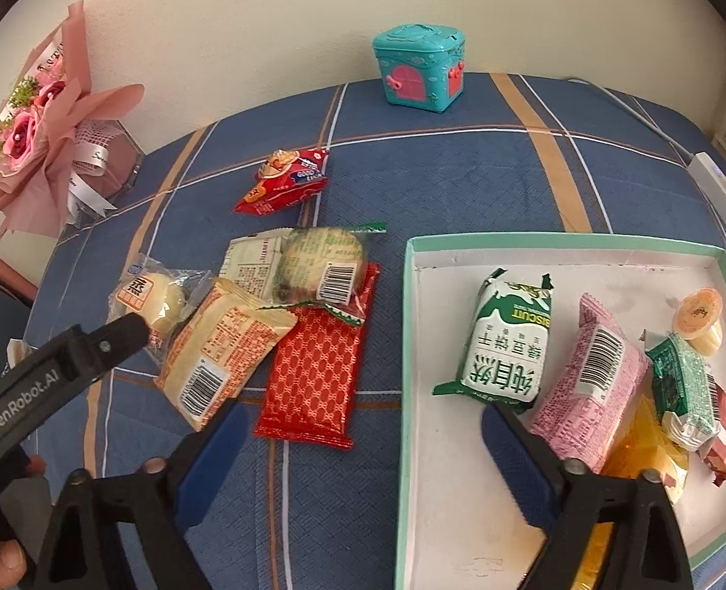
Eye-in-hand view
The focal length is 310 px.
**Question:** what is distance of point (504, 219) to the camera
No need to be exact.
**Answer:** 8 in

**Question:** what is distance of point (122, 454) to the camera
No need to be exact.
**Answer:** 7 in

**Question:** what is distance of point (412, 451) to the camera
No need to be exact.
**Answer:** 6 in

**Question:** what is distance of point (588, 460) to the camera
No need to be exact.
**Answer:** 4 in

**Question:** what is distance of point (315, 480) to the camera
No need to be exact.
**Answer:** 6 in

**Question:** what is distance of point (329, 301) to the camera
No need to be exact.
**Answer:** 7 in

